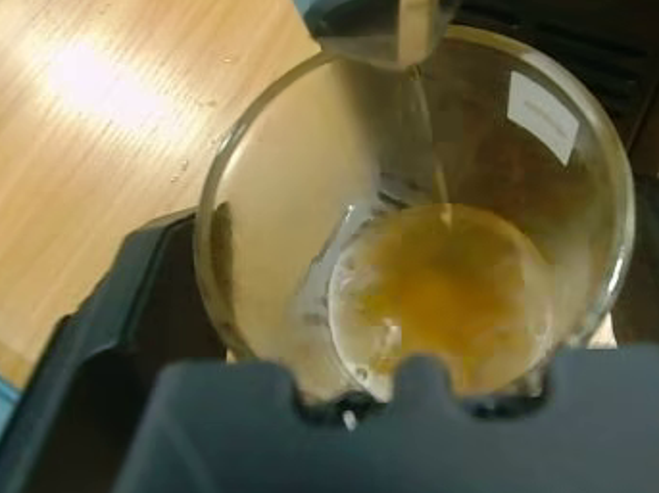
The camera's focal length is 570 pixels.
Which is the closer of the two, the point at [66, 187] or the point at [6, 394]?
Answer: point at [6, 394]
The point at [258, 68] is how far from the camera? I need it in millimeters.
Answer: 256
What's the camera's distance to the point at [588, 73]? I need it in millimeters.
Answer: 96
What distance separates the point at [120, 135] from the camera? I need it in millimeters.
Answer: 259
